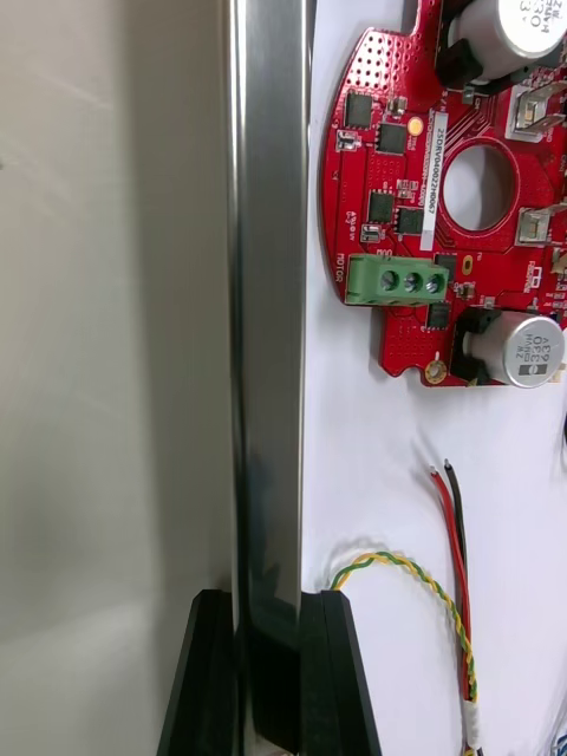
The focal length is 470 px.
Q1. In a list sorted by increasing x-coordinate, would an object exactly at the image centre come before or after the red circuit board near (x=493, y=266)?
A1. Before

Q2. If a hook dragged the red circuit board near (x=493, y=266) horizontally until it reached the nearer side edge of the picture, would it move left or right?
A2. Right

